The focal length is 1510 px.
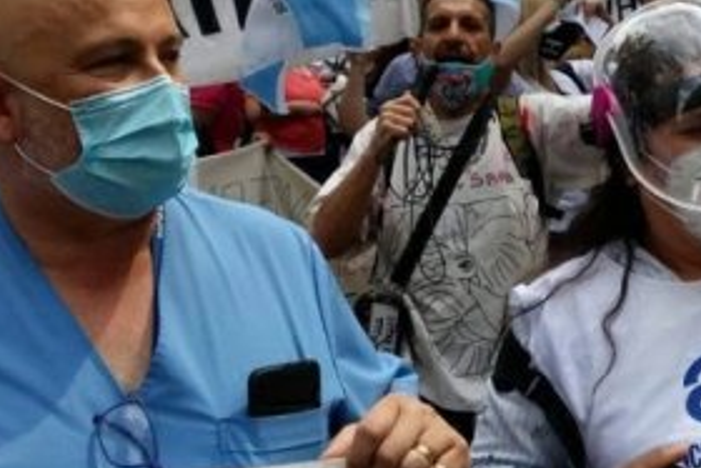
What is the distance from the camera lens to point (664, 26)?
81.7 inches

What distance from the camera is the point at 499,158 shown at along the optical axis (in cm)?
386

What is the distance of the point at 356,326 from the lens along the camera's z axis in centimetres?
209

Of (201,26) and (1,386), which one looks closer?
(1,386)

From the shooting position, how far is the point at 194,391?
1850 millimetres

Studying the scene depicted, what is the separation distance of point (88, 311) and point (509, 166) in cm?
213

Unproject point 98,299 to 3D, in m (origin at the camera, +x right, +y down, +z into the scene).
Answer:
(-0.31, 0.08, 1.90)

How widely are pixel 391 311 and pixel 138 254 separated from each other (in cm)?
183

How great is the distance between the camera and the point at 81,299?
1888 millimetres

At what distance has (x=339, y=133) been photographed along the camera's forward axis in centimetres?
695

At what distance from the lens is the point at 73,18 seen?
6.19 ft

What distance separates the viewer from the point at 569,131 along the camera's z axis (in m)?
3.84

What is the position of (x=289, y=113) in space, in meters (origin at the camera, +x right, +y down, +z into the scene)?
(-0.25, -0.50, 6.26)

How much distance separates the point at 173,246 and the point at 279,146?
4.14 m

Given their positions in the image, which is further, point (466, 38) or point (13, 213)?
point (466, 38)

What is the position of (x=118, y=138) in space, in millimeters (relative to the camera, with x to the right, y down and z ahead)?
(-285, -118, 1883)

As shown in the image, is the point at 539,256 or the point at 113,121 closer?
the point at 113,121

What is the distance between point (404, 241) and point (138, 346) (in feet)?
6.52

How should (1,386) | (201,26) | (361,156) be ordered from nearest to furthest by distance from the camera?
(1,386)
(361,156)
(201,26)

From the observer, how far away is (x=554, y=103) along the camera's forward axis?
3895 mm

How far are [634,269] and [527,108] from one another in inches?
72.3

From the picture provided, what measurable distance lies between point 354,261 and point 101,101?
207cm

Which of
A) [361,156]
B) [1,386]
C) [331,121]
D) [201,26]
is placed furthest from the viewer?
[331,121]
